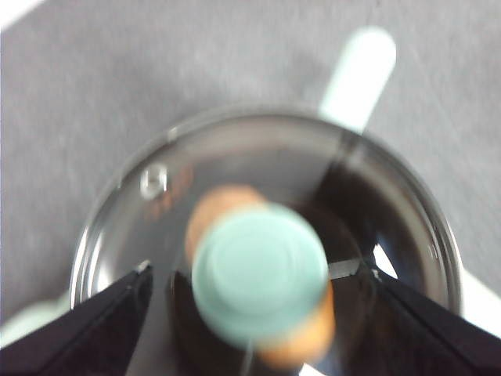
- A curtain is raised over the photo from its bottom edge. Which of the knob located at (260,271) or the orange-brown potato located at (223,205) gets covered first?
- the knob
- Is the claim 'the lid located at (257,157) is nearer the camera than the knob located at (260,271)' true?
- no
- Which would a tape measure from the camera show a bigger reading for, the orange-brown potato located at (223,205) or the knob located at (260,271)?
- the orange-brown potato
